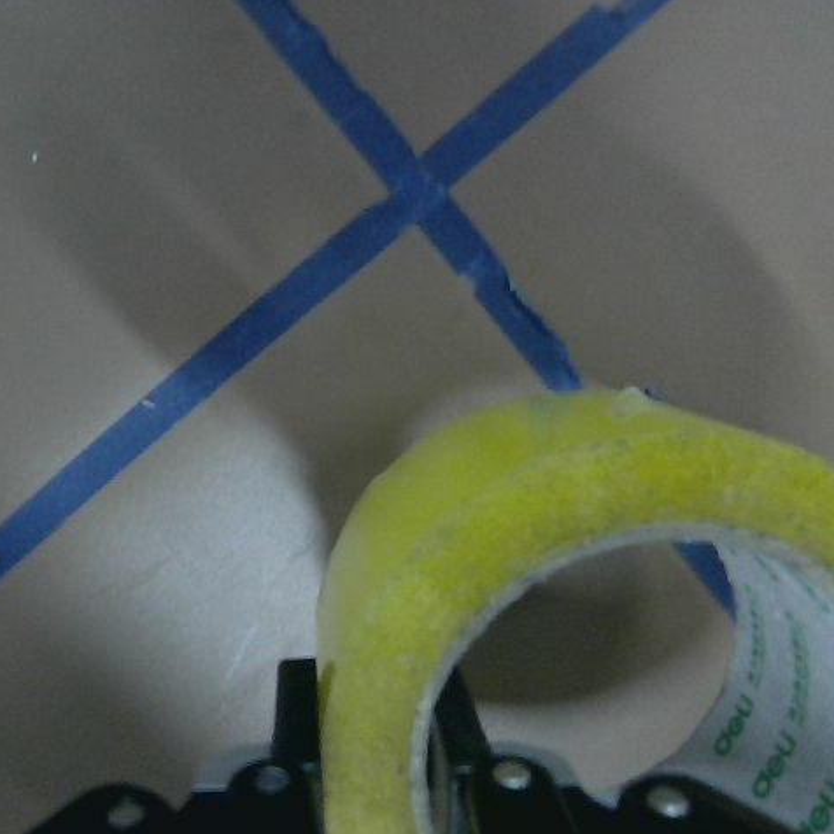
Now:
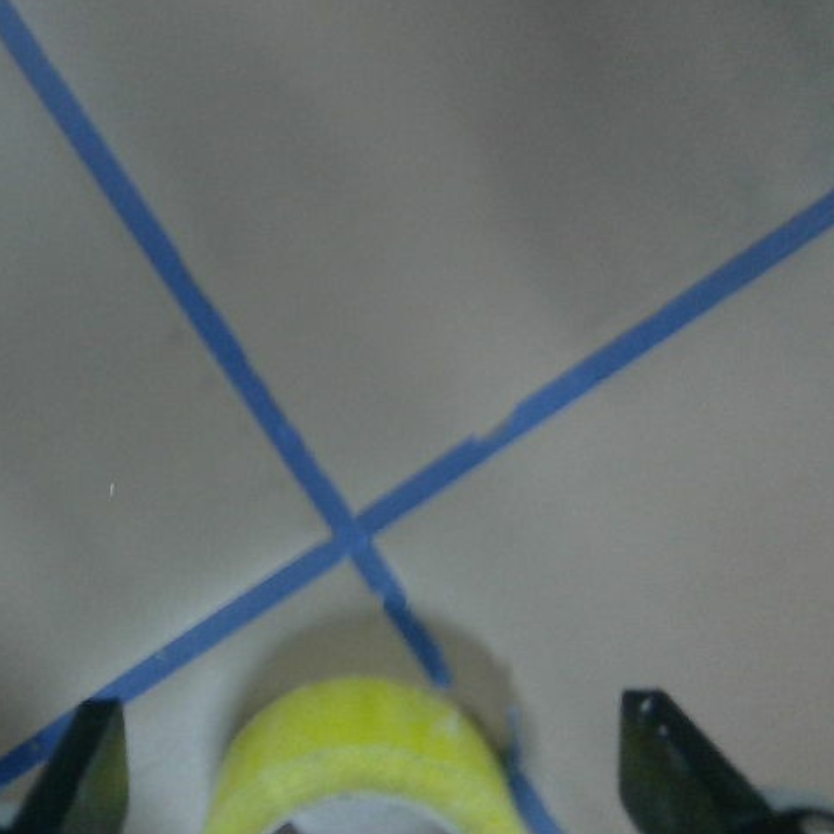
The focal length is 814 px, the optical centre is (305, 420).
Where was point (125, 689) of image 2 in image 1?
[106, 457]
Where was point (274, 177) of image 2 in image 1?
out of view
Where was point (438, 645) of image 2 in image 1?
[557, 347]
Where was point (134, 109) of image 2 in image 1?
out of view
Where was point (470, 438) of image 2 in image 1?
[594, 6]
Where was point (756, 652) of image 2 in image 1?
out of view
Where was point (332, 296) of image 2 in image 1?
out of view
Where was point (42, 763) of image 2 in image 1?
[0, 580]
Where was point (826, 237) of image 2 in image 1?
out of view
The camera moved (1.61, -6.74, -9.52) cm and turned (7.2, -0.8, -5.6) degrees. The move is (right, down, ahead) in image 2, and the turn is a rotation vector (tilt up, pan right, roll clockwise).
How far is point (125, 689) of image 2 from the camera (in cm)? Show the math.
In image 1: (106, 457)
Lens distortion: small
Without the rotation = (106, 457) rotated by (-7.2, 0.8, 5.6) degrees = (108, 541)
Shift in y = 541 − 689 = -148 px
Pixels from centre = 541 − 420 = 121 px
Depth = (focal length × move down − pixels from centre × move ahead) / shift = (814 × (-6.74) − 121 × (-9.52)) / (-148) = (-5486.36 − (-1151.92)) / (-148) = -4334.44 / (-148) = 29.3 cm
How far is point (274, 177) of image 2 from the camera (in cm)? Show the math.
In image 1: out of view, so can't triangulate
Depth ≈ 27.2 cm
